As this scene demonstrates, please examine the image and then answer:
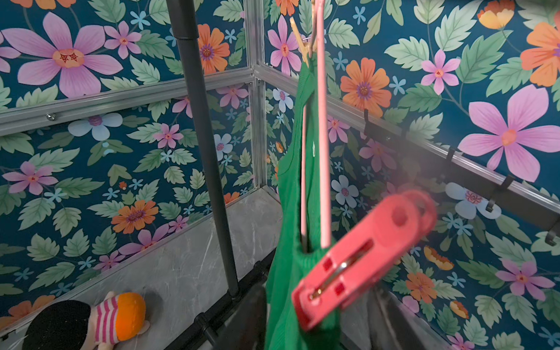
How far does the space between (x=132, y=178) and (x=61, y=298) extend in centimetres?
29.6

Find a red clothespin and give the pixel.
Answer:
(362, 258)

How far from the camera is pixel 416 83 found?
0.39m

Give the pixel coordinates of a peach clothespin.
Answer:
(300, 43)

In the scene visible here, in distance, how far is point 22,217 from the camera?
56.6 cm

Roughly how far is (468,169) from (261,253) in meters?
0.56

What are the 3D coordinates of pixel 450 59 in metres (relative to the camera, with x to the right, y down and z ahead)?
(0.263, -0.167, 0.342)

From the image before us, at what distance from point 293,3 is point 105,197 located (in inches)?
23.99

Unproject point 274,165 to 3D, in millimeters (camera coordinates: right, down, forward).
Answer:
(-13, -34, 862)

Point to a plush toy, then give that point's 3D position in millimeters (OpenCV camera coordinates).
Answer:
(99, 323), at (-343, 263, 546)

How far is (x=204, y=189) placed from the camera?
0.83 m

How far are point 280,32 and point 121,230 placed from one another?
630 millimetres

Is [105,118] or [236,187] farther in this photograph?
[236,187]

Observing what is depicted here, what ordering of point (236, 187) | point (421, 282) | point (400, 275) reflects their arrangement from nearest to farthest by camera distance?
point (421, 282), point (400, 275), point (236, 187)

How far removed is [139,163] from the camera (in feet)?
2.17

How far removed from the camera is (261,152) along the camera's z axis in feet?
2.86

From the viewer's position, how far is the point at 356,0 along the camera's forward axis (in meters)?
0.41

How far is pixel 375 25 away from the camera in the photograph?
1.334 feet

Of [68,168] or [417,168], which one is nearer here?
[417,168]

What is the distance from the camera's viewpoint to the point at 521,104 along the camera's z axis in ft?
0.98
